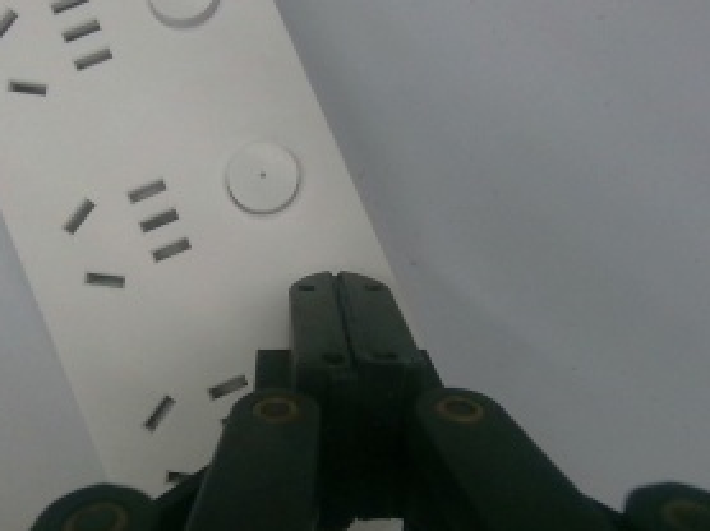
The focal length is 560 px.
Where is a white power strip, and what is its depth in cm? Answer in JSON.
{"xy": [164, 167], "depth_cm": 10.8}
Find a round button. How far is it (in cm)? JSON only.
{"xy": [261, 167], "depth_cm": 10.8}
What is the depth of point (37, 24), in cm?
11.0
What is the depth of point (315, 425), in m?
0.067
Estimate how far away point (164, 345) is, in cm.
10.7
